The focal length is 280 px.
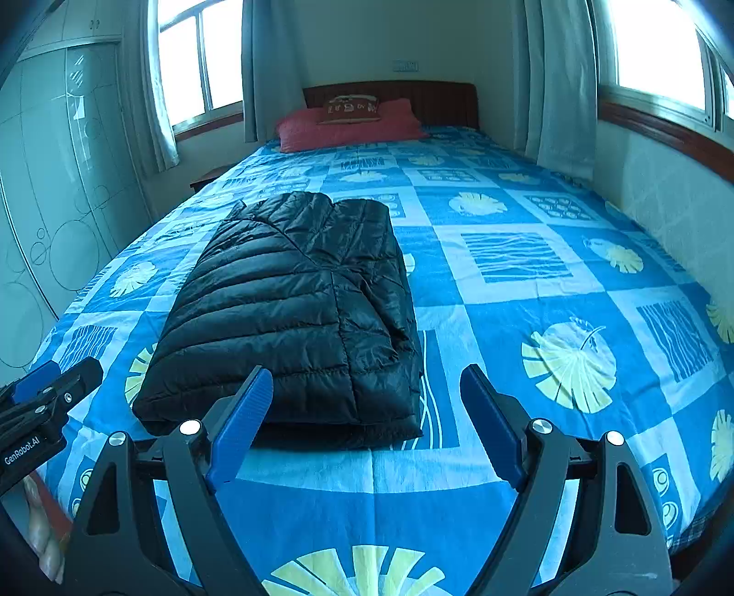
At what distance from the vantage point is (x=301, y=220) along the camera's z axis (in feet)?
1.07

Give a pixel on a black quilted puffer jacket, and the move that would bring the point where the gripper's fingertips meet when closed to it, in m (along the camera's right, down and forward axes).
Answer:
(294, 317), offset (-0.053, -0.022, 0.064)

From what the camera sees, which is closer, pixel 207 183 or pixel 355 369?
pixel 355 369

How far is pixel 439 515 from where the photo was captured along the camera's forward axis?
153 mm

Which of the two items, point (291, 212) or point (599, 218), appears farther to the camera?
point (599, 218)

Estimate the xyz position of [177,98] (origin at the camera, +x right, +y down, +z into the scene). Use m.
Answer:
(-1.568, -1.633, 1.492)

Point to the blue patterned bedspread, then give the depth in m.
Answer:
[528,284], 0.356 m

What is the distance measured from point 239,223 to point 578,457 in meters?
0.42

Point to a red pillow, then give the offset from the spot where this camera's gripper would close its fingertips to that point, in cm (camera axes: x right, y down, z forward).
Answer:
(349, 129), offset (-9.9, -92.4, 119.4)

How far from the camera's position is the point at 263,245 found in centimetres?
28.8

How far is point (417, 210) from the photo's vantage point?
1.887 feet

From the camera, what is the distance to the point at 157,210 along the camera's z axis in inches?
77.28

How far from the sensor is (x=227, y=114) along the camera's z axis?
1.62 meters

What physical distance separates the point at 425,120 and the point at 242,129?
1.30m

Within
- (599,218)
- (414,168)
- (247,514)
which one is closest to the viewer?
(247,514)

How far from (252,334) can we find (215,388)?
4.6 centimetres

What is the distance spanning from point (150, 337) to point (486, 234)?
57.9cm

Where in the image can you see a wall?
(665, 202)

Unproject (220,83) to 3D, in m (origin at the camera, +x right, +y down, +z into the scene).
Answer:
(-1.152, -1.667, 1.518)

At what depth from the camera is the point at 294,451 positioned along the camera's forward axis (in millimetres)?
201

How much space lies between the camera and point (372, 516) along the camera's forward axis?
0.16m
